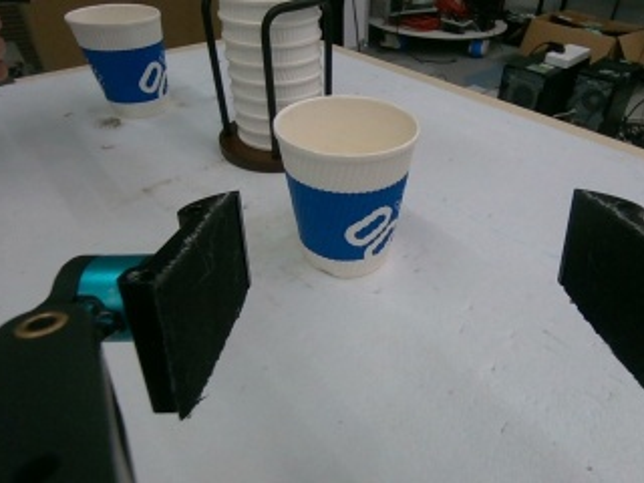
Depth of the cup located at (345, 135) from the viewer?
The cup located at (345, 135) sits about 27.3 cm away.
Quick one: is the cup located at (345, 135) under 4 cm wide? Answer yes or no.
no
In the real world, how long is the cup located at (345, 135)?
10.4 cm end to end.
